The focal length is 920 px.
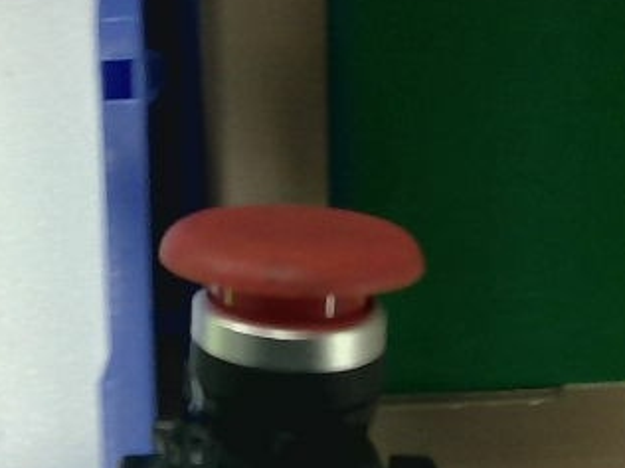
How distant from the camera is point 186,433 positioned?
141 millimetres

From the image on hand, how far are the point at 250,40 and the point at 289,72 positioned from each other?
2.1 cm

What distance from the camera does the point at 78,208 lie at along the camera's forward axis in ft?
1.117

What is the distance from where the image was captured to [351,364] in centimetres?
12.8

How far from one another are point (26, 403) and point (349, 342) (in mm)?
259

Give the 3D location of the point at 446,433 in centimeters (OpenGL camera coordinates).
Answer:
(5.7, -8.7, -41.3)

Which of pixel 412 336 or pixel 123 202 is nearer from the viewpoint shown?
pixel 123 202

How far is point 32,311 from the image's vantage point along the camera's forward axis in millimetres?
346

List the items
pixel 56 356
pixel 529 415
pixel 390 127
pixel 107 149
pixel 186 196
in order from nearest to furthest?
pixel 107 149 < pixel 390 127 < pixel 56 356 < pixel 186 196 < pixel 529 415

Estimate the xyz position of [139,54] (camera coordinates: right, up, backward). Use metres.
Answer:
(-0.044, 0.046, -0.230)

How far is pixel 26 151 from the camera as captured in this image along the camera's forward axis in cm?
33.4

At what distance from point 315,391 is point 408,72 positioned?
19.9 cm

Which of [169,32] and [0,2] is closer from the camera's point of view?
[0,2]

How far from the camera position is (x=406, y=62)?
1.010 ft

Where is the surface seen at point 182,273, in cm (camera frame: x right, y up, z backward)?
(-1.9, -0.6, -13.1)

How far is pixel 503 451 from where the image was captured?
16.46 inches

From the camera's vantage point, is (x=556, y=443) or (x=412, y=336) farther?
(x=556, y=443)

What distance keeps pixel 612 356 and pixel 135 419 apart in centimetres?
17.6

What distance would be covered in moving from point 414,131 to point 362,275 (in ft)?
0.630

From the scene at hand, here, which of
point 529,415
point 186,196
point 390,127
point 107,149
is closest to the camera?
point 107,149

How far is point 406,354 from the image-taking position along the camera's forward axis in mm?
328

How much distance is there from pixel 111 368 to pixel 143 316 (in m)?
0.017

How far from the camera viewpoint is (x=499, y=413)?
1.359 feet
